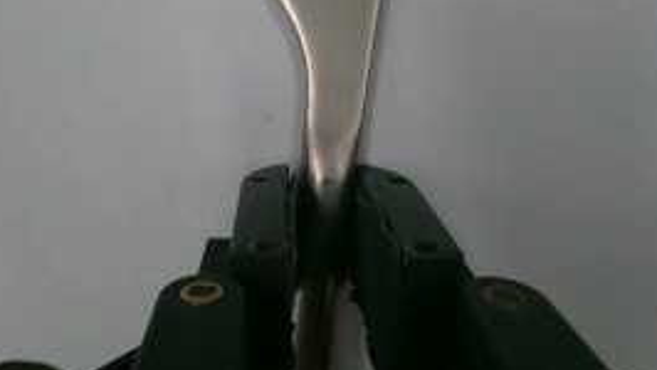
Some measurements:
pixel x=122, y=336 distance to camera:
11 centimeters
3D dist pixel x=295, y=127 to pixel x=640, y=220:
7 centimeters
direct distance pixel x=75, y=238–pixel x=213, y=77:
4 centimeters
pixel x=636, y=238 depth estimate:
12 centimeters
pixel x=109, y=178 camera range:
10 centimeters
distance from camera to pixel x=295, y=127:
10 centimeters
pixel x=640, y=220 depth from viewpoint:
11 centimeters
